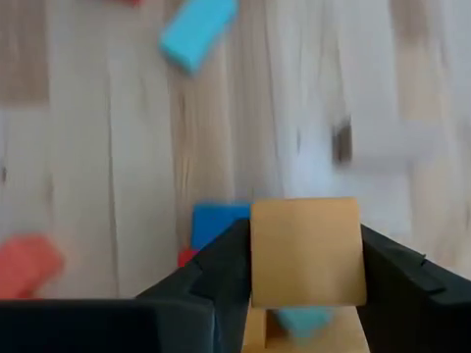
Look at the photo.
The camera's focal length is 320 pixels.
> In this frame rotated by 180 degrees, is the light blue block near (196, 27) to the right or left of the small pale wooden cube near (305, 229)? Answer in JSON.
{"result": "right"}
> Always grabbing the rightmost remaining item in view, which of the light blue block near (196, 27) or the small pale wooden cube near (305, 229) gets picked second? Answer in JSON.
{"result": "the light blue block"}
